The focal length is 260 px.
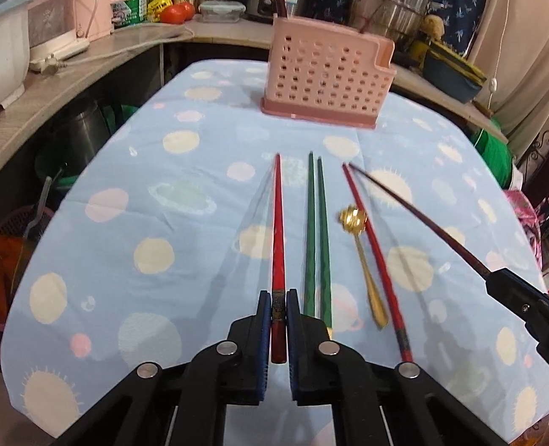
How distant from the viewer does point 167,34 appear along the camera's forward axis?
1.455ft

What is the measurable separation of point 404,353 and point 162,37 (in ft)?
2.213

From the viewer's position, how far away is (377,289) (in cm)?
20.6

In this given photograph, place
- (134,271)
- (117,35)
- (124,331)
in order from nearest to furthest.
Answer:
(124,331)
(134,271)
(117,35)

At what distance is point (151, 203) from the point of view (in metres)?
0.226

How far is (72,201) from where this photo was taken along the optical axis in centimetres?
21.2

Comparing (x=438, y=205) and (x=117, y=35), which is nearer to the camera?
(x=438, y=205)

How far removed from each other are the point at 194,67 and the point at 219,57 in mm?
184

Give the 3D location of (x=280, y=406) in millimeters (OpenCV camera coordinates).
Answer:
(4, 120, 141)

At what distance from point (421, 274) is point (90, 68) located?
535 millimetres

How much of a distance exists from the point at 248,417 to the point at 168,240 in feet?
0.492

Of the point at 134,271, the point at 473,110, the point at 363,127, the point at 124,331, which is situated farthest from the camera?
the point at 473,110

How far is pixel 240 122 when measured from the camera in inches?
13.08

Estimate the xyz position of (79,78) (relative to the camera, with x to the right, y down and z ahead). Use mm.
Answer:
(-289, -215, 259)

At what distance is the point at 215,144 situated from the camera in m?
0.294

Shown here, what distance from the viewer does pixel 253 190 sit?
0.836ft

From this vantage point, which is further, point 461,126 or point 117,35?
point 461,126

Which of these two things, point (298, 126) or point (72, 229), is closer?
point (72, 229)

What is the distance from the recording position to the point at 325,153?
1.024 feet

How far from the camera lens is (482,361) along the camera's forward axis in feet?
0.543

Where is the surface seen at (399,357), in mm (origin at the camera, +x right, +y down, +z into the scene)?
(99, 106, 170)

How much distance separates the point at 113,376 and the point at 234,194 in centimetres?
19.1

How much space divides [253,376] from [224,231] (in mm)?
160
